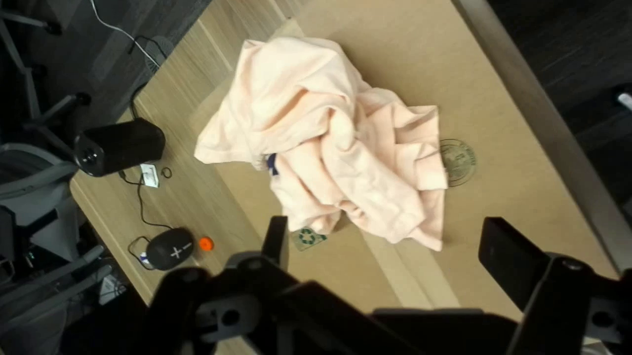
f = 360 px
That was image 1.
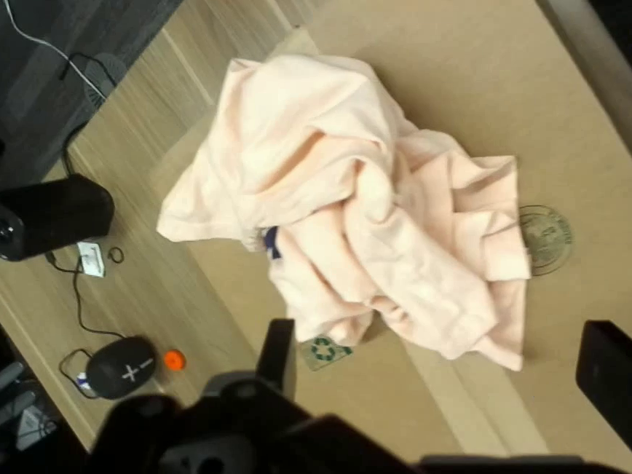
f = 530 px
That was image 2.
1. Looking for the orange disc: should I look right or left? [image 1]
left
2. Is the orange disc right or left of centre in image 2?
left
